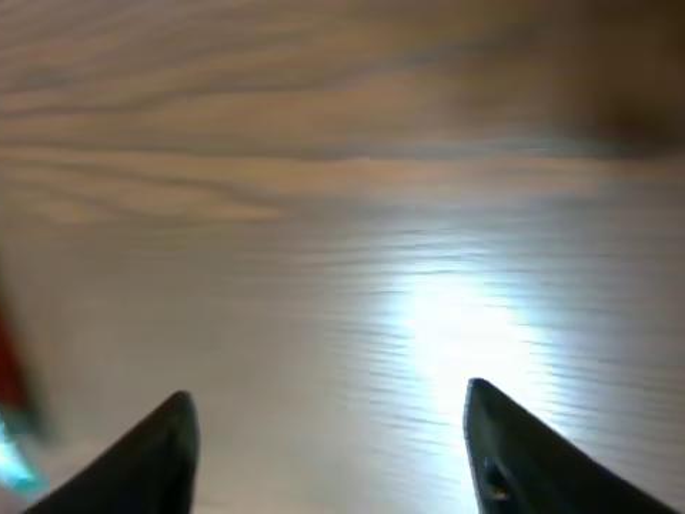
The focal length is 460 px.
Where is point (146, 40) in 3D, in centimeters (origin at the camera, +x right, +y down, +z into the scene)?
(-8.3, -9.2, 19.1)

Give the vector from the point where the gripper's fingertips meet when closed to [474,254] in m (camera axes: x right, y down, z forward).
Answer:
(0.049, -0.035, 0.063)

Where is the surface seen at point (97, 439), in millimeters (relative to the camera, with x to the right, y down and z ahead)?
(-182, 135, 333)

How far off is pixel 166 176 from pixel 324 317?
0.099 meters

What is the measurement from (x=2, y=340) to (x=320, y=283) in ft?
0.931

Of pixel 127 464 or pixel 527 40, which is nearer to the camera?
pixel 127 464

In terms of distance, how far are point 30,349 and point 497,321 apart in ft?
1.122

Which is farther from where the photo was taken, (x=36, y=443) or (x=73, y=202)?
(x=36, y=443)

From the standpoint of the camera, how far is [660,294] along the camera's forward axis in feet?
0.449

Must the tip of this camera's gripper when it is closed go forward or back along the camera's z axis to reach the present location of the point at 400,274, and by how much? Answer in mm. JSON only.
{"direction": "forward", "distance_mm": 78}

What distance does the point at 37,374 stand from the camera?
345 mm

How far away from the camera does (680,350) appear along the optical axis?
139 millimetres

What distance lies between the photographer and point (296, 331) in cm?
20.6

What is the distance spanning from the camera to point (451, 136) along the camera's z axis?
14.8cm

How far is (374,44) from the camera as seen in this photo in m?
0.149

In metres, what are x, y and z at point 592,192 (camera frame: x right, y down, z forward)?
(0.072, -0.019, 0.136)

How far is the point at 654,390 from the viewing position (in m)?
0.146

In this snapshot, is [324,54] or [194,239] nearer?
[324,54]

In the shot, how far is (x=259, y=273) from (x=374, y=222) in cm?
6.3

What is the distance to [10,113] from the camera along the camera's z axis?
0.825ft

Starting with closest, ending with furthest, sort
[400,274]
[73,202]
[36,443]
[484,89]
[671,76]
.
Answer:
[671,76] → [484,89] → [400,274] → [73,202] → [36,443]

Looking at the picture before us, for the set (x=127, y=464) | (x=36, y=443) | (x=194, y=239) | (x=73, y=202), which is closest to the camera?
(x=127, y=464)

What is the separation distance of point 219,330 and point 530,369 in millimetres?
143

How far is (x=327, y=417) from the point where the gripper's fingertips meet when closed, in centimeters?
12.7

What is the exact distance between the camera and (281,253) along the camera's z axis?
195 millimetres

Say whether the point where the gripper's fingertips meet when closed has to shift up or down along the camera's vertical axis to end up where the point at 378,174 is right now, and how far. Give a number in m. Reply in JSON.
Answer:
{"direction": "up", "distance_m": 0.063}

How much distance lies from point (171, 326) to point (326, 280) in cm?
10.7
